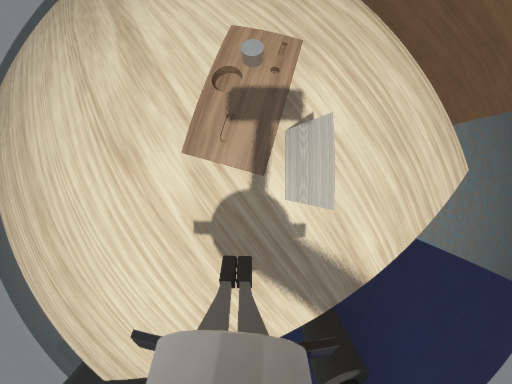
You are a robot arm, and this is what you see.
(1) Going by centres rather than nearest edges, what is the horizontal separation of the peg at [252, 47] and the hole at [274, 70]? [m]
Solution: 0.025 m
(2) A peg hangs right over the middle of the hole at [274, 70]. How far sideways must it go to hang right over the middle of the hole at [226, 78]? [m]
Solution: 0.047 m
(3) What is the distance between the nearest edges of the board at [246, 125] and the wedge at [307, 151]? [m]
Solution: 0.007 m
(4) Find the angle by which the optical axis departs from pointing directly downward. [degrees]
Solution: 4°
